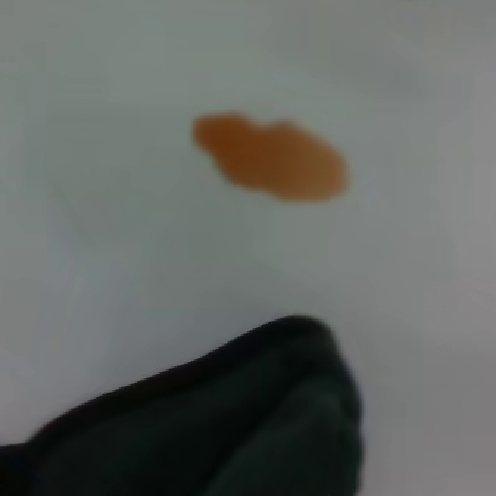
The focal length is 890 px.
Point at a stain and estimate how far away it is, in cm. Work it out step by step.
Position in the image: (280, 158)
Opposite edges: (193, 132), (348, 180)
Size in the image = √((348 − 193)² + (180 − 132)²) = 162 px
True size ≈ 6.2 cm
Depth = focal length × true size / size in the image = 890 × 6.2 / 162 = 34.1 cm
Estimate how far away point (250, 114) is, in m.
0.36
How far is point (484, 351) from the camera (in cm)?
30.0
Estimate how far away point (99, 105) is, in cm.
35.7
